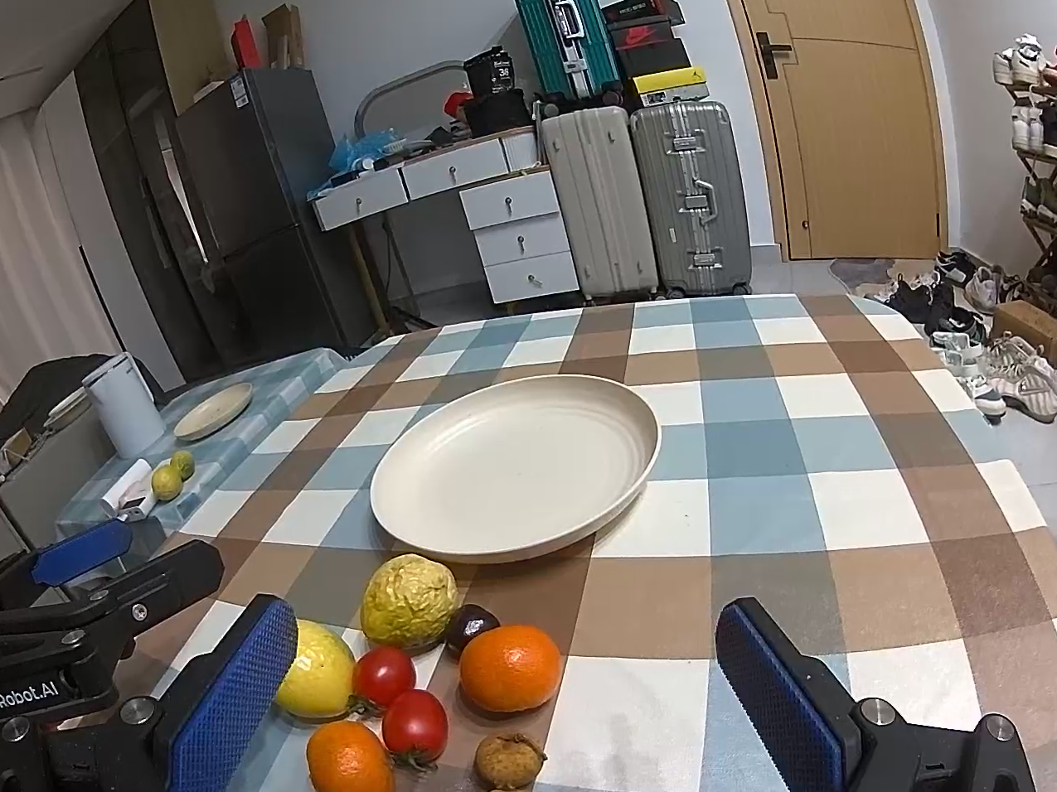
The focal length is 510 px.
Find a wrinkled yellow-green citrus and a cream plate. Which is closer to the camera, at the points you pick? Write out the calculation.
Wrinkled yellow-green citrus: at (410, 590), depth ≈ 23.6 cm
Cream plate: at (526, 466), depth ≈ 36.2 cm
Compare the depths: 23.6 < 36.2
Closer: wrinkled yellow-green citrus
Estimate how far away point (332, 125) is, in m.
2.058
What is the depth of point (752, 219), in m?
1.952
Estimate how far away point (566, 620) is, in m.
0.248
